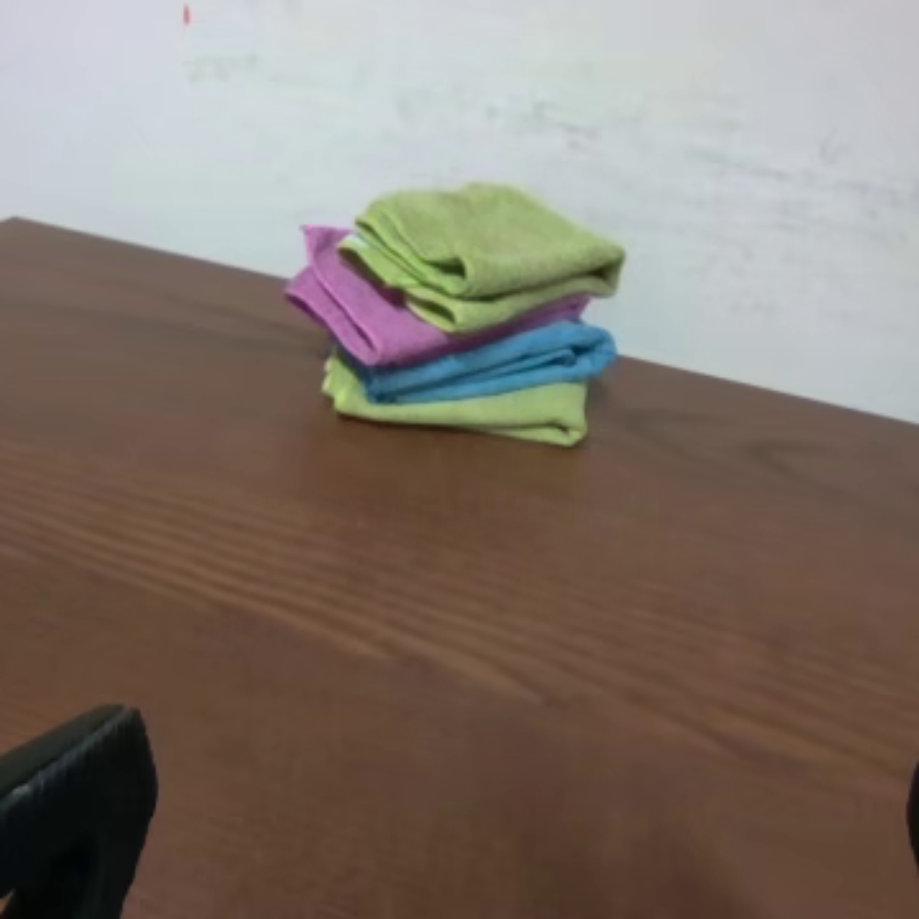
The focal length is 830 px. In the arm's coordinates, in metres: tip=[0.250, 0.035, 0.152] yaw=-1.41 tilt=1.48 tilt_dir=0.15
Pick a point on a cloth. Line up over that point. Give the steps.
Cloth: pixel (381, 333)
Going straight down, the gripper lands: below the image
Gap right in the image ≈ -0.065 m
Gap up in the image ≈ 0.349 m
Image right, in the arm's axes = (cos(yaw), sin(yaw)) = (cos(-1.41), sin(-1.41)) = (0.160, -0.987)
Image up, in the arm's axes = (-sin(yaw), cos(yaw)) = (0.987, 0.160)
Move = gap right * image right + gap up * image up = -0.065 * (0.160, -0.987) + 0.349 * (0.987, 0.160) = (0.334, 0.120) m
New position = tip + move = (0.250, 0.035) + (0.334, 0.120) = (0.584, 0.155) m
Distance to move = sqrt(0.334^2 + 0.120^2) = 0.355 m
Lined up before the move (within 0.02 m)? 0.355 >= 0.02, so no
